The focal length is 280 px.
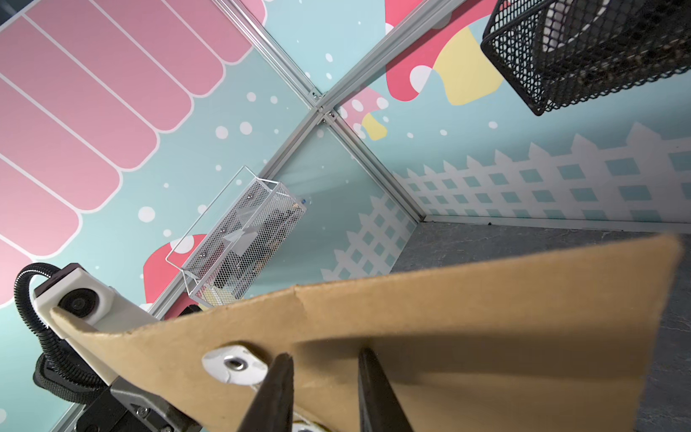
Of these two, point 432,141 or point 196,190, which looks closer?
point 432,141

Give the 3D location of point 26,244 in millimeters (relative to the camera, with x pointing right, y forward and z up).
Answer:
(-607, 489, -51)

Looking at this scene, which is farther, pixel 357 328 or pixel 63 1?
pixel 63 1

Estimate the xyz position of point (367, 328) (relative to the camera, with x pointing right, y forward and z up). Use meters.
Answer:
(0.006, 0.087, -0.032)

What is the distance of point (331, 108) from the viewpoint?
2.302 ft

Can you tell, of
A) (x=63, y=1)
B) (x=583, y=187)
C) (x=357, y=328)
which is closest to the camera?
(x=357, y=328)

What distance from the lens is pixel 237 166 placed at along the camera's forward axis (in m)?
0.721

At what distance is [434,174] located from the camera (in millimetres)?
655

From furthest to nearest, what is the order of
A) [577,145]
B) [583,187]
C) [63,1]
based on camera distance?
1. [63,1]
2. [583,187]
3. [577,145]

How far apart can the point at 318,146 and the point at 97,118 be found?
50.0cm

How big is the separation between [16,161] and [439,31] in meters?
0.780

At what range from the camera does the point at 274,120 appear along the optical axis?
2.562 ft

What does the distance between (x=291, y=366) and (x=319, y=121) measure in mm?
713

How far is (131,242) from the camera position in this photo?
586mm

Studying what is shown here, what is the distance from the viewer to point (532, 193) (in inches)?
20.61

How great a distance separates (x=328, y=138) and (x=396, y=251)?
0.362m

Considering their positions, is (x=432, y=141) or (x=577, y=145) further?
(x=432, y=141)

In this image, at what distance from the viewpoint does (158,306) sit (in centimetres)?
59.6

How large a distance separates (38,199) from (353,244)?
2.406ft

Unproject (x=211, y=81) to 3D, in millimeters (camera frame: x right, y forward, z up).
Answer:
(-340, 686, 316)

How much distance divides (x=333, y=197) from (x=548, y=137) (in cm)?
51.6

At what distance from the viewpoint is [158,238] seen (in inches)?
24.21

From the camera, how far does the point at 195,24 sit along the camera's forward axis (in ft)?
2.169
